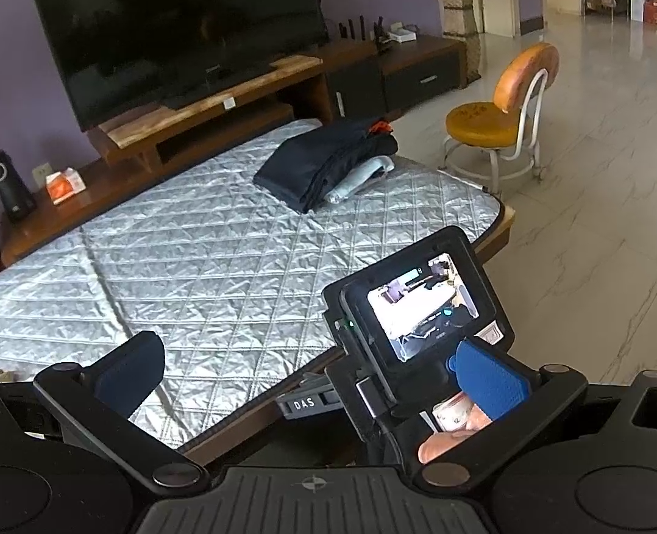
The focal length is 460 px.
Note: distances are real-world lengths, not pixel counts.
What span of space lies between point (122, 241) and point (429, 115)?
61.17 inches

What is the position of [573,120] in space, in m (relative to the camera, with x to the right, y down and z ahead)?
(1.124, -0.645, 1.783)

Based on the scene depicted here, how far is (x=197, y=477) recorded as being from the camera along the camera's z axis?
0.204 feet

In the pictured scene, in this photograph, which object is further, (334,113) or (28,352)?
(334,113)

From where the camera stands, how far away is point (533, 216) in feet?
4.390

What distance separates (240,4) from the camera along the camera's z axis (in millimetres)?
1459

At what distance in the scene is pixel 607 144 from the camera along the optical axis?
5.221ft

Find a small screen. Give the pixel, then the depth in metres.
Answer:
(422, 305), 0.250 metres

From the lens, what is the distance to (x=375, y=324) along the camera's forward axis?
9.60 inches

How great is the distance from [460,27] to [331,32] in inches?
27.53

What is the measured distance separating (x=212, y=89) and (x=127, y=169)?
416 millimetres

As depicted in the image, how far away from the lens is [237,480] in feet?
0.201

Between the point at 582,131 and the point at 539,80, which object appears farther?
the point at 582,131

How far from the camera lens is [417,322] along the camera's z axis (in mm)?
248

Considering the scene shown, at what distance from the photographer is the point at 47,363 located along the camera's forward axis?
24.75 inches

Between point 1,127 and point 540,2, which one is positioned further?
point 540,2

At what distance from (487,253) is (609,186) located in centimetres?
102.8

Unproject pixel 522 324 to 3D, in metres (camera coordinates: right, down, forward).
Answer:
(0.475, 0.146, 1.044)
